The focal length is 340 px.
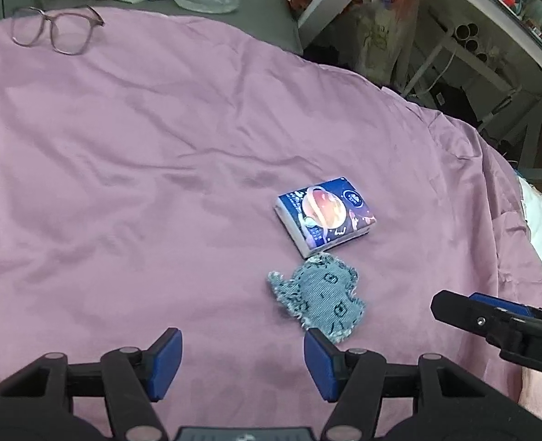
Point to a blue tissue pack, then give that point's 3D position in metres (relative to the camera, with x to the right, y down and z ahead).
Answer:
[326,218], at (0.044, -0.002, 0.270)

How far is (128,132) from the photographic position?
0.27m

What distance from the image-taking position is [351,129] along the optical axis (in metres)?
0.36

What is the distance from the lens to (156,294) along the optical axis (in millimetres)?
217

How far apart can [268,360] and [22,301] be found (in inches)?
6.80

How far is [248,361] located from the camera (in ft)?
0.69

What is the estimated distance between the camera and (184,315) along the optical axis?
0.21 metres

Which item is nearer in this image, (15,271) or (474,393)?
(474,393)

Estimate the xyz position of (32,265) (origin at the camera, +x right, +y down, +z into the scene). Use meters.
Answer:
(-0.165, 0.028, 0.193)

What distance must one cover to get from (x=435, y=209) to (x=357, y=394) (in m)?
0.33

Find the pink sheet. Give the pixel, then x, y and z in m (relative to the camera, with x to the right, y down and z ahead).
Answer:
(87,176), at (-0.144, -0.038, 0.242)

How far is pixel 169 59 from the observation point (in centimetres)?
33.8

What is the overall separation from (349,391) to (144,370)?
2.36 inches

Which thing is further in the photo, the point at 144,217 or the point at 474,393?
the point at 144,217

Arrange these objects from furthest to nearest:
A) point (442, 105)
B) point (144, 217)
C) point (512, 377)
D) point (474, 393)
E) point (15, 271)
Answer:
1. point (442, 105)
2. point (512, 377)
3. point (144, 217)
4. point (15, 271)
5. point (474, 393)

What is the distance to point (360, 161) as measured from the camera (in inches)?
13.59

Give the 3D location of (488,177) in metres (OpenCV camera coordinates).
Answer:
(0.320, -0.070, 0.428)

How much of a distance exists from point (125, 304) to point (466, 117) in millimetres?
1038

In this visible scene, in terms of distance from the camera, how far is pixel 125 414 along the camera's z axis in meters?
0.06
